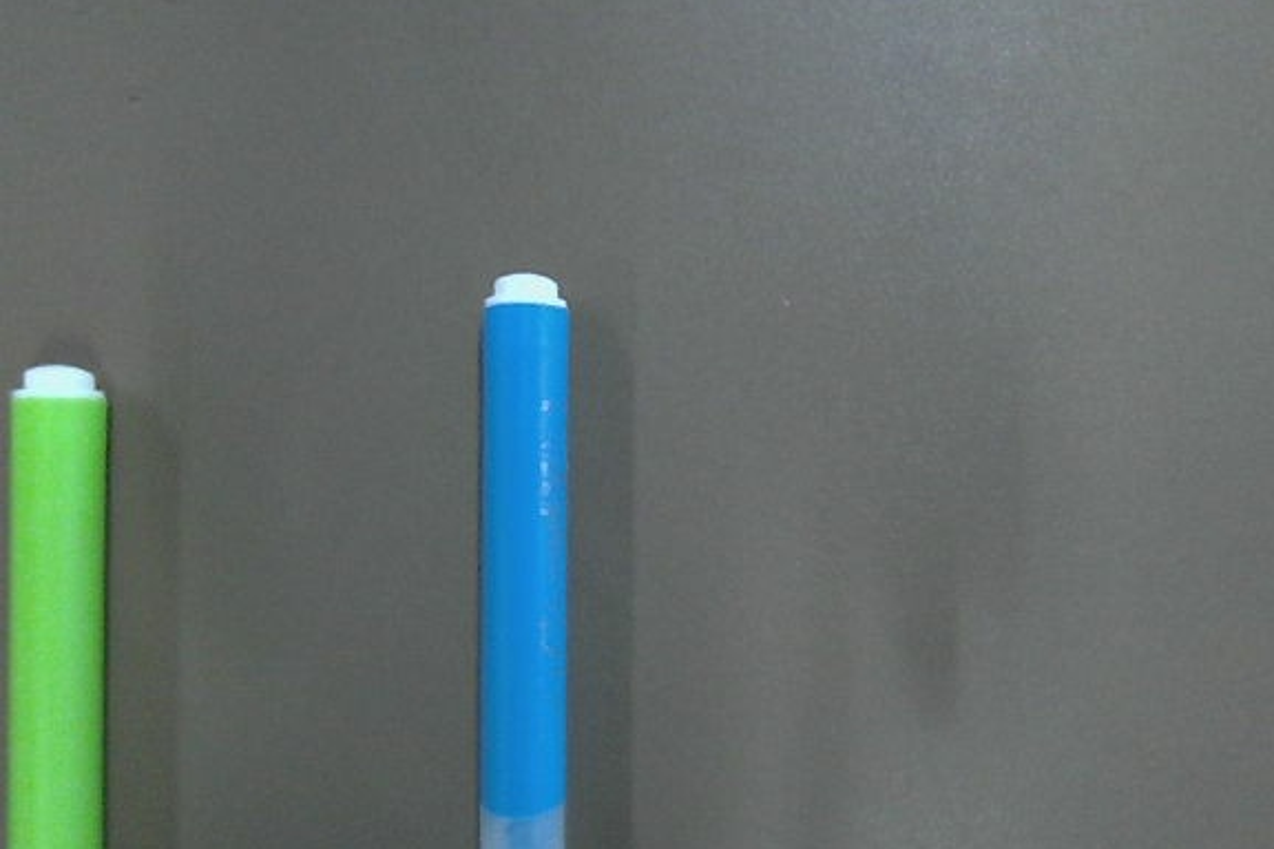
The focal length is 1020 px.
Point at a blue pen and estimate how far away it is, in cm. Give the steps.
Location: (527, 319)
Edges: (483, 601), (565, 601)
Span in pixels = 565 − 483 = 82 px
True span ≈ 1.5 cm
Depth = focal length × true span ÷ span in pixels = 1020 × 1.5 ÷ 82 = 18.7 cm
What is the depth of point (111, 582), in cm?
19.5
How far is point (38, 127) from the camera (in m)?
0.201
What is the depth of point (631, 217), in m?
0.201
